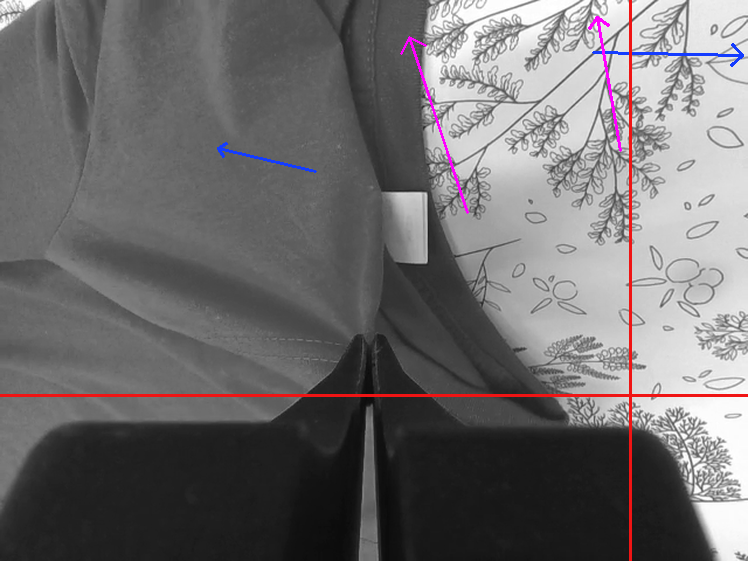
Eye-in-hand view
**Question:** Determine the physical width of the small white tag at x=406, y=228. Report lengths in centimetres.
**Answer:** 1.6 cm.

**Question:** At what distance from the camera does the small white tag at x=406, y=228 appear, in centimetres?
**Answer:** 16.8 cm.

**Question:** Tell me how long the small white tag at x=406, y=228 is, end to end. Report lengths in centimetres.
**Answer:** 2.6 cm.

